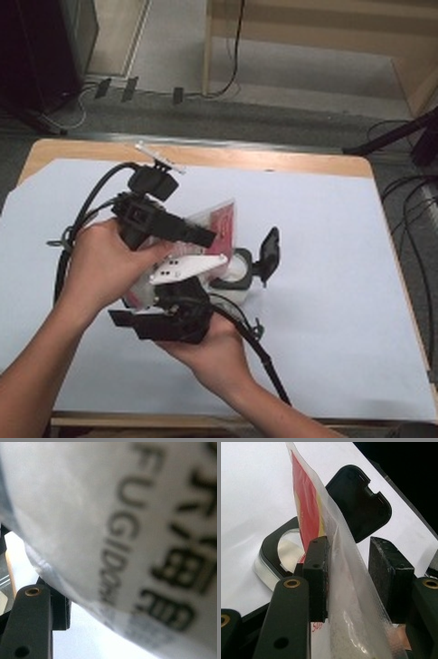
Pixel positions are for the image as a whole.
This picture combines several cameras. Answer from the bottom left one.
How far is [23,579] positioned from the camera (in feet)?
0.936

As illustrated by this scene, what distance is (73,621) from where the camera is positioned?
0.222 m

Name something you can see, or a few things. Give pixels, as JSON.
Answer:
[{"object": "pouch", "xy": [144, 532]}]

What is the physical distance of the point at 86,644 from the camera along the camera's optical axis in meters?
0.203

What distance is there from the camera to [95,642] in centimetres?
20.3

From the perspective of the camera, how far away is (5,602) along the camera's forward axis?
1065 mm

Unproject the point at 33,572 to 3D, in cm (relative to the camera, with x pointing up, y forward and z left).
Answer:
(-3.4, 28.9, 11.5)

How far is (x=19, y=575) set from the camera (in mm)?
294

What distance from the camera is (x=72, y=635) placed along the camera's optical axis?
21.2cm

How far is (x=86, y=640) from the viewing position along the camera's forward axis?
0.206 metres
